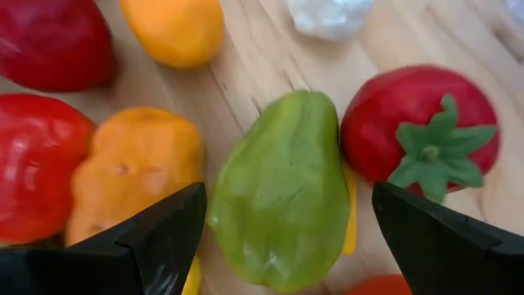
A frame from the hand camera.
<question>how far left right up down to get on the green pear-shaped veg
[cm]</question>
<answer>left: 0.4 centimetres / down: 0.8 centimetres</answer>
<question>how far left right up down to get on the tomato located at <421, 129>
A: left: 5.2 centimetres / down: 2.6 centimetres
B: left: 5.2 centimetres / up: 2.6 centimetres
C: right: 5.2 centimetres / down: 2.6 centimetres
D: right: 5.2 centimetres / up: 2.6 centimetres</question>
<answer>D</answer>
<question>how far left right up down to get on the red fruit located at <57, 57>
A: right: 12.7 centimetres / down: 5.2 centimetres
B: right: 12.7 centimetres / up: 5.2 centimetres
C: left: 12.7 centimetres / up: 5.2 centimetres
D: left: 12.7 centimetres / down: 5.2 centimetres</question>
<answer>C</answer>
